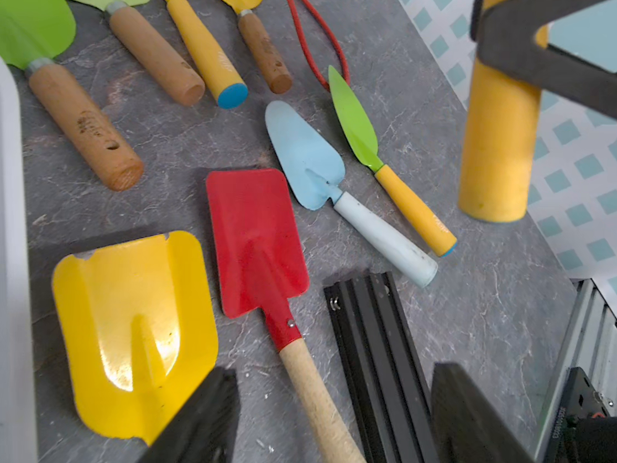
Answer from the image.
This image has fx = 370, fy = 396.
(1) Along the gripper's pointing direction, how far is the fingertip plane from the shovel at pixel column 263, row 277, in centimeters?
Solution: 13.4 cm more.
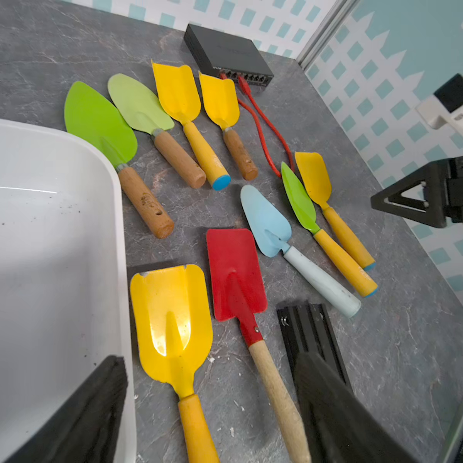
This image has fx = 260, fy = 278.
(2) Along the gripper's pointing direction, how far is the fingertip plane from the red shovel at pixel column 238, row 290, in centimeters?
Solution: 15.6 cm more.
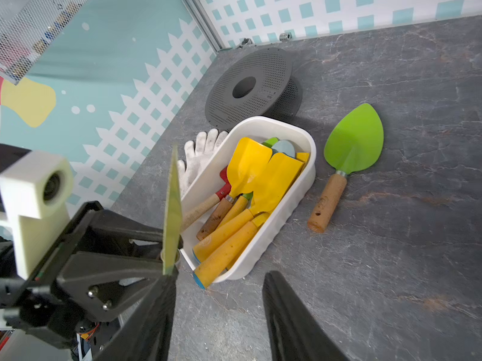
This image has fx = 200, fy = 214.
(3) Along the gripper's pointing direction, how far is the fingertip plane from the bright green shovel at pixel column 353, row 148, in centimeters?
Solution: 22.4 cm more.
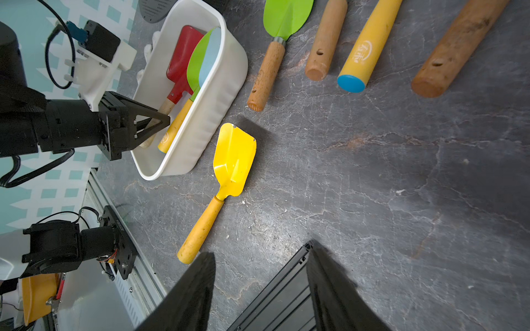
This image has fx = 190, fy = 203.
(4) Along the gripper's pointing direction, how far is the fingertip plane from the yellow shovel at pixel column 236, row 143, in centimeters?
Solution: 17.3 cm more.
